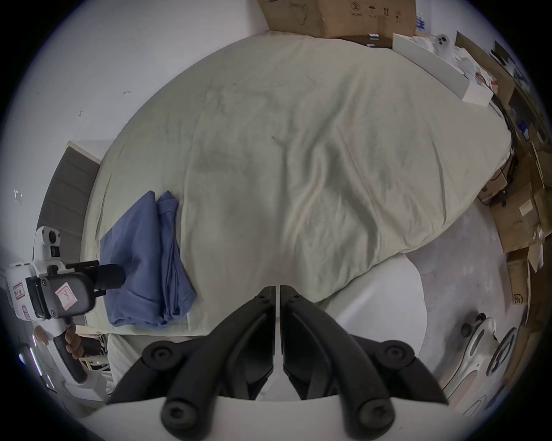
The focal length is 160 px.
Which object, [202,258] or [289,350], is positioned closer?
[289,350]

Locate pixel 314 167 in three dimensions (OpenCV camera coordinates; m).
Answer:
(0.041, -0.056, 0.165)

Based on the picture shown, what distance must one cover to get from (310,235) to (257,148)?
12.8cm

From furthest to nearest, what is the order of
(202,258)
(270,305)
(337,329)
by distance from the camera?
(202,258), (270,305), (337,329)

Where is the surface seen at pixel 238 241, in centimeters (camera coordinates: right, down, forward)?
(-4.0, 2.2, 17.0)

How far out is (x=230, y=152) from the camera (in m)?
0.208

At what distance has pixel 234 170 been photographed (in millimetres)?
195

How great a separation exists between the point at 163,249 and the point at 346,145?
25.8cm

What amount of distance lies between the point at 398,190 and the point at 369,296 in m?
0.109

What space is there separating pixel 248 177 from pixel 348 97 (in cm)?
19.3

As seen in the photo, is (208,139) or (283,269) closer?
(283,269)

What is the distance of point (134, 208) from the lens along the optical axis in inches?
6.79

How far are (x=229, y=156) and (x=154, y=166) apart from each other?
202mm

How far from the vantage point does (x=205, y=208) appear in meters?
0.193

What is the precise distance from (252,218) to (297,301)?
107 mm

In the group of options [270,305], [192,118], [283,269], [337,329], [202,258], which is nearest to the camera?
[337,329]

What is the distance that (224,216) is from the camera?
0.182m

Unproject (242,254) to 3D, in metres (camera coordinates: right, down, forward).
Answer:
(-0.034, 0.035, 0.165)

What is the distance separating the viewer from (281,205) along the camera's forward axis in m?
0.165

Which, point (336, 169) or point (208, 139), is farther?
point (208, 139)

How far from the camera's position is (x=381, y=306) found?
0.109 m

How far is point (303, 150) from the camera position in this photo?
0.575 feet

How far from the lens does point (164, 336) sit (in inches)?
6.35
